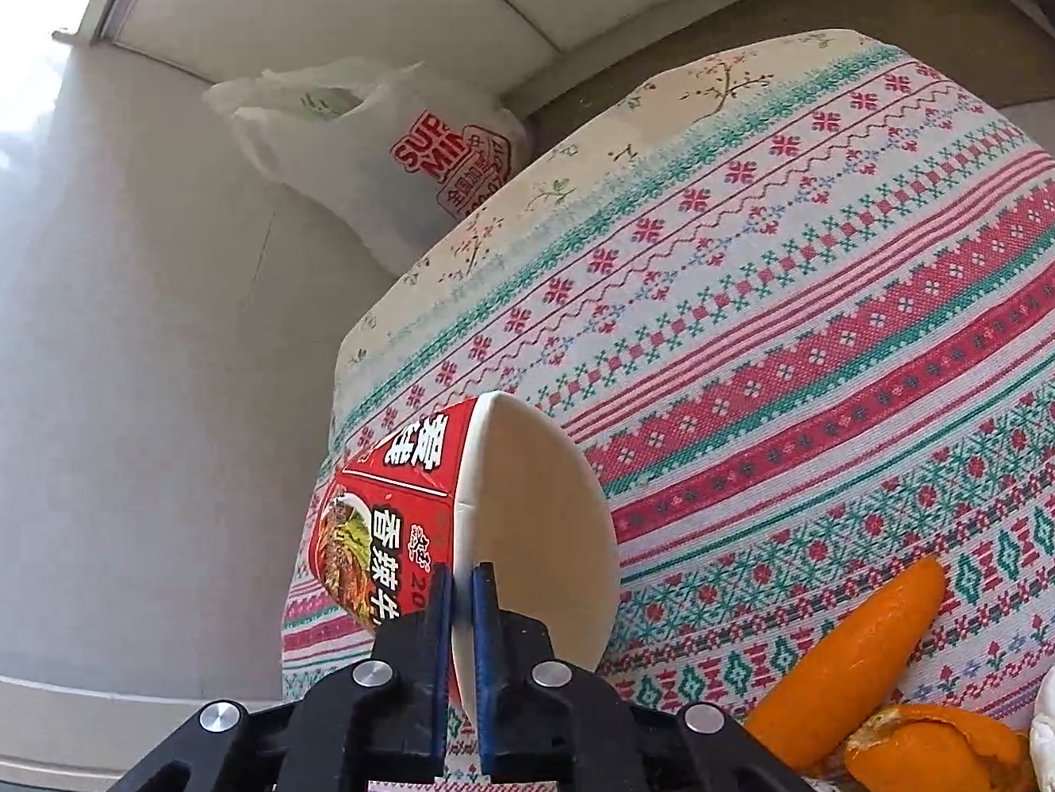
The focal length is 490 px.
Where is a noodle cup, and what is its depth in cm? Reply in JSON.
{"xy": [480, 479], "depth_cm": 12.3}
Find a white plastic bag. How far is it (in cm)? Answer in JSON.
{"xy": [405, 150], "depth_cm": 55.2}
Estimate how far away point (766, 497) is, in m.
0.147
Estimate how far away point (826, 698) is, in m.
0.098
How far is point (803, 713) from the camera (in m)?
0.102
